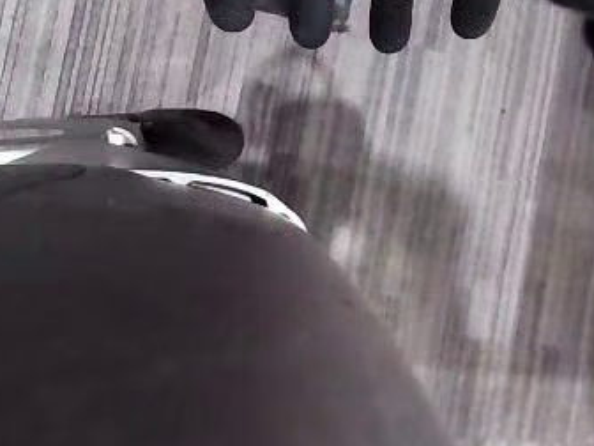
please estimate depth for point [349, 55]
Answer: 56.7 centimeters.
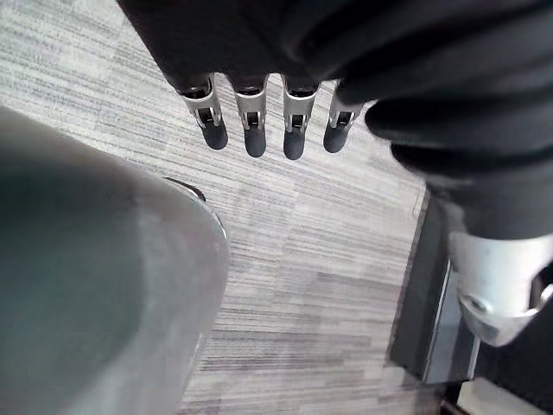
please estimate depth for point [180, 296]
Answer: 14.5 centimeters.
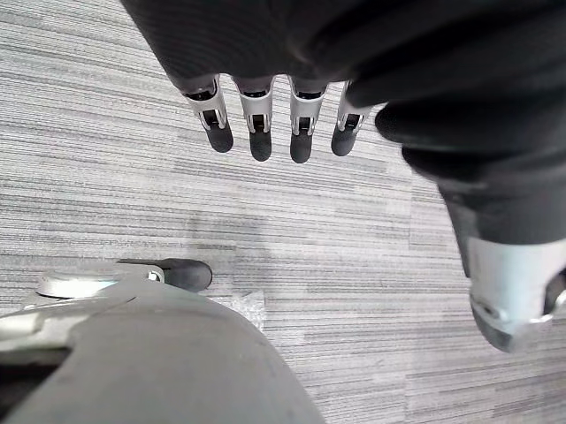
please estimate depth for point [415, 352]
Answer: 68.0 centimeters.
